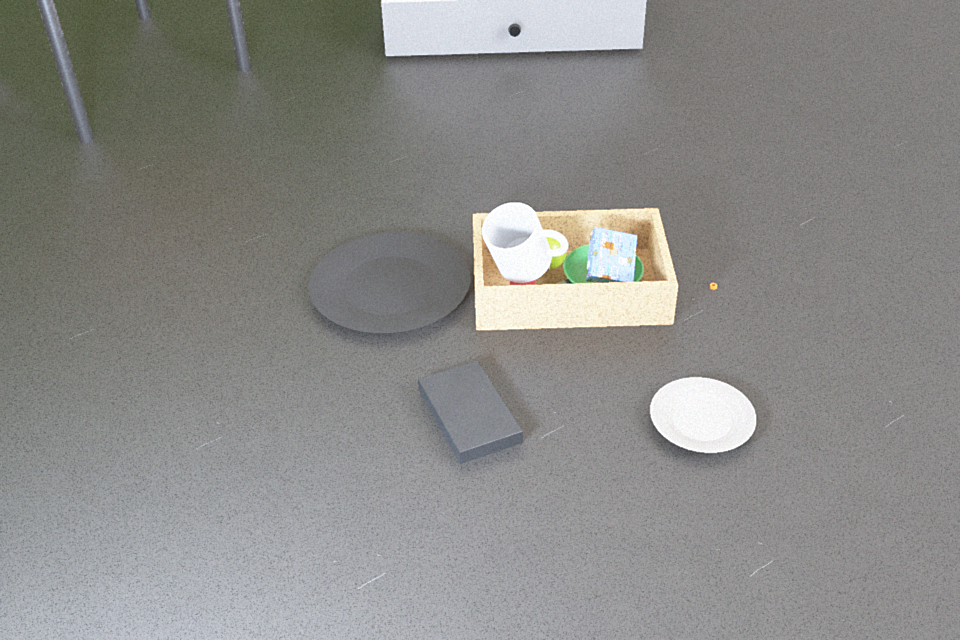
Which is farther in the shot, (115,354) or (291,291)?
(291,291)

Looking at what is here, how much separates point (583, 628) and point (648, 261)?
2.301 feet

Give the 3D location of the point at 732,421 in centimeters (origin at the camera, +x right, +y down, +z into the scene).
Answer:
(34.7, 13.9, 148.0)

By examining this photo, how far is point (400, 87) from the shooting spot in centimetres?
222.0

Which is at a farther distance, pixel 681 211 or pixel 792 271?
pixel 681 211

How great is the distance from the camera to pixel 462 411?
4.847ft

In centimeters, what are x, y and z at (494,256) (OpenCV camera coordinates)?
(2.2, -9.5, 161.3)

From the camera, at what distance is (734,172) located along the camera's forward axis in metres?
1.955

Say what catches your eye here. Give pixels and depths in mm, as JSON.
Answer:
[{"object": "mug", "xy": [513, 233], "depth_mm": 1674}, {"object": "box", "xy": [611, 256], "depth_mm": 1659}]

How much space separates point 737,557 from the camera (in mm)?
1314

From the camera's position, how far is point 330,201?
191.1 centimetres

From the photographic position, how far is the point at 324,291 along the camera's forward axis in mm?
1701

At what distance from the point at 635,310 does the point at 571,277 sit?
0.132 metres

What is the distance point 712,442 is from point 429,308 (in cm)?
48.4

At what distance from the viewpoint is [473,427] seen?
1.454m

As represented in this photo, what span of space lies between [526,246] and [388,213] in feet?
1.272

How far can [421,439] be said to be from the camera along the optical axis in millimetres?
1472

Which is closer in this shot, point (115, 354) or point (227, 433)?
point (227, 433)
